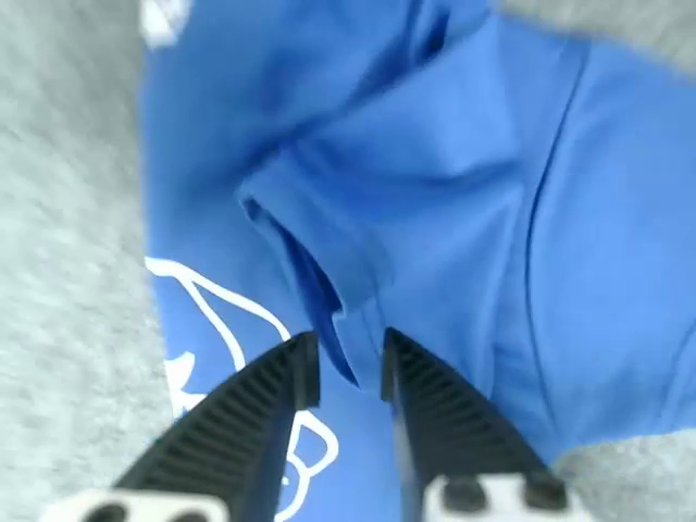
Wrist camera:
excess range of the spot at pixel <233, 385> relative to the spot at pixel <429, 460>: 0.9 inches.
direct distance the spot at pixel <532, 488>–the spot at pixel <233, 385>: 2.4 inches.
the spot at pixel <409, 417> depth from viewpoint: 3.9 inches.
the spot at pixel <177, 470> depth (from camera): 3.3 inches.
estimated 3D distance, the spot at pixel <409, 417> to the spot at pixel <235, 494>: 1.4 inches.
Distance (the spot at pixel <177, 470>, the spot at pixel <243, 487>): 0.5 inches.
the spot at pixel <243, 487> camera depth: 3.2 inches.
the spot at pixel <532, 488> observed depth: 3.0 inches.
